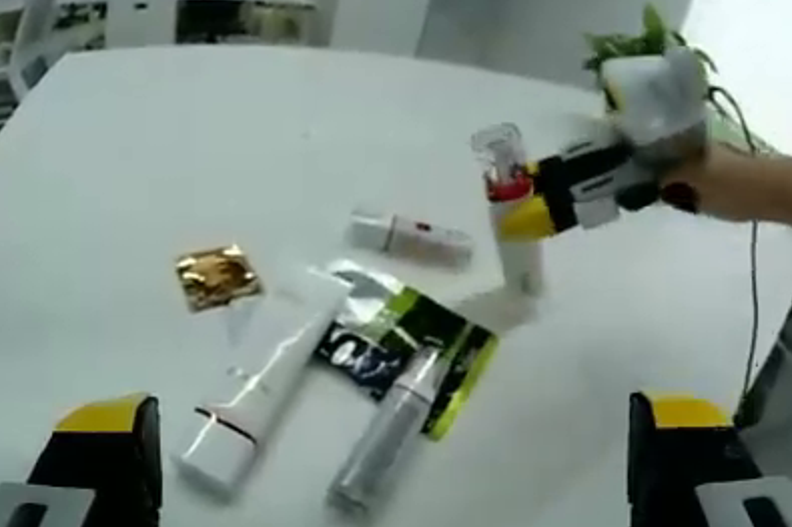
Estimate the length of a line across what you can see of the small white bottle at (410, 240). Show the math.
True size ≈ 12.3 cm
Edge pixels: (349, 225), (471, 255)
Apparent size = √((471 − 349)² + (255 − 225)²) = 126 px
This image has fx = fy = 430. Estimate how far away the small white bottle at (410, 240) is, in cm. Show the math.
Depth = focal length × true size ÷ apparent size = 430 × 12.3 ÷ 126 = 42.0 cm
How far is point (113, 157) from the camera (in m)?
0.443
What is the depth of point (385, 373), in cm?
28.8
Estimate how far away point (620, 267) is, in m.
0.486
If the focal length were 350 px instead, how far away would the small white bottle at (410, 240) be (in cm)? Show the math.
Depth = focal length × true size ÷ apparent size = 350 × 12.3 ÷ 126 = 34.2 cm
